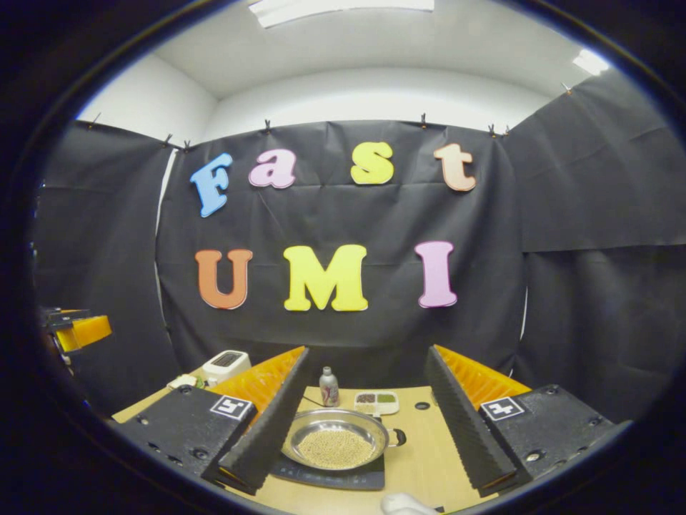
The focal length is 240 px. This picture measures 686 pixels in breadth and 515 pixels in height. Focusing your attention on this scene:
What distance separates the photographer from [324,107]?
120.1 cm

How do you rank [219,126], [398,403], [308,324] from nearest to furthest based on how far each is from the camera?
[398,403] → [308,324] → [219,126]

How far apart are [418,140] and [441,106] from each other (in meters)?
0.502

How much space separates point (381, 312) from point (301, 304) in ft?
1.074

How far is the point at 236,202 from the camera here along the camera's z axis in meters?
1.036

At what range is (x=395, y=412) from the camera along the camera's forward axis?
59.0 centimetres

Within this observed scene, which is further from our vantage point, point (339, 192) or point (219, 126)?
point (219, 126)

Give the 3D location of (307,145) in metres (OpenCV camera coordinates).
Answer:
(-0.199, -0.662, 1.067)

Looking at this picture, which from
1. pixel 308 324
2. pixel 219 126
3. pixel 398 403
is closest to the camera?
pixel 398 403

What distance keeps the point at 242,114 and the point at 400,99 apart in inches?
44.99

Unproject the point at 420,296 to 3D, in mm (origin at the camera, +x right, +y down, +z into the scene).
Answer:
(306, 176, 868)

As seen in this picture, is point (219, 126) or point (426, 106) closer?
point (426, 106)

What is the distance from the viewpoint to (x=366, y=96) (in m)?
1.191

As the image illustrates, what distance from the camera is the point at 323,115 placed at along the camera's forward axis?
1.138m

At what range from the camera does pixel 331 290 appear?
2.990 feet

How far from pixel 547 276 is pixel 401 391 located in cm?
79.3

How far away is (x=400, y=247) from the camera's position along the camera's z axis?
91.2cm

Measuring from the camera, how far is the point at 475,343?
0.813 m

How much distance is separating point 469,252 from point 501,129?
99.1 cm

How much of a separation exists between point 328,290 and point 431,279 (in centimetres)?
41.8

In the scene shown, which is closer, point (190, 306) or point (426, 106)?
point (190, 306)

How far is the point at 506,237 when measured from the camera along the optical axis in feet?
2.744

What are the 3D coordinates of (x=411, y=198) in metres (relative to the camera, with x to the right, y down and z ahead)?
(0.292, -0.293, 0.942)
